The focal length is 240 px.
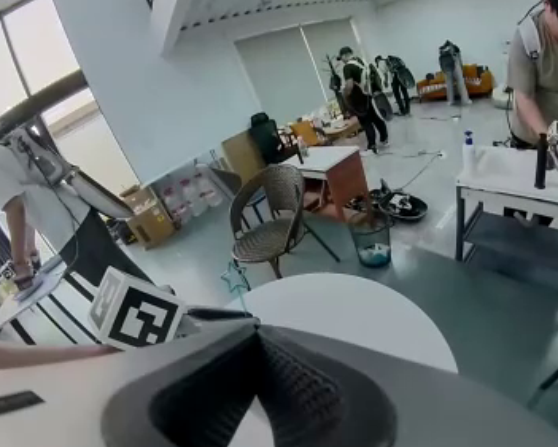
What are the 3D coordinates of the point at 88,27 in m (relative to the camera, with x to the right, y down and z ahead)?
(-2.863, -2.955, 2.316)

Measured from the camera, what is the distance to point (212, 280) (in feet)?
6.845

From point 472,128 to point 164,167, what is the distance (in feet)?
16.142

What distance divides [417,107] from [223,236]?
17.318 feet

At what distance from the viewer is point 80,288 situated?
1.357m

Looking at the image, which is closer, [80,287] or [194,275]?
[80,287]

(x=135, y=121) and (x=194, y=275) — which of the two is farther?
(x=135, y=121)

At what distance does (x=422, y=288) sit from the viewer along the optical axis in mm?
1158

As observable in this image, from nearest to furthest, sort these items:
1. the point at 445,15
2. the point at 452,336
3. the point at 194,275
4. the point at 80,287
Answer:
the point at 452,336, the point at 80,287, the point at 194,275, the point at 445,15

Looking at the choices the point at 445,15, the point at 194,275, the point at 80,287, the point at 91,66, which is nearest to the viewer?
the point at 80,287

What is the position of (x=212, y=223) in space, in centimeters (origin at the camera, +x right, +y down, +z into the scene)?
(-87.7, 0.4, 307.5)

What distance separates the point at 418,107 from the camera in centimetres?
481.8

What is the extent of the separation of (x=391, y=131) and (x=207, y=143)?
3.338 m

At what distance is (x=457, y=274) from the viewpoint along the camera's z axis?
113.1 centimetres

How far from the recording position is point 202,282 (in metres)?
2.106

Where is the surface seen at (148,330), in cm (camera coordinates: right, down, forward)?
(-12.1, 10.3, 20.0)

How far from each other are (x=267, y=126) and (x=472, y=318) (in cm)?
387.0

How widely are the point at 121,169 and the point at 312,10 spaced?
5.053 meters

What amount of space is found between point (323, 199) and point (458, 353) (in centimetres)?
170.7

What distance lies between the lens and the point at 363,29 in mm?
4658

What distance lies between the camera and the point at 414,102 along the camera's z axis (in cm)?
519.1

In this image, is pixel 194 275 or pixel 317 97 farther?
pixel 317 97

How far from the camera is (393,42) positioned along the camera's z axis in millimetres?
4543
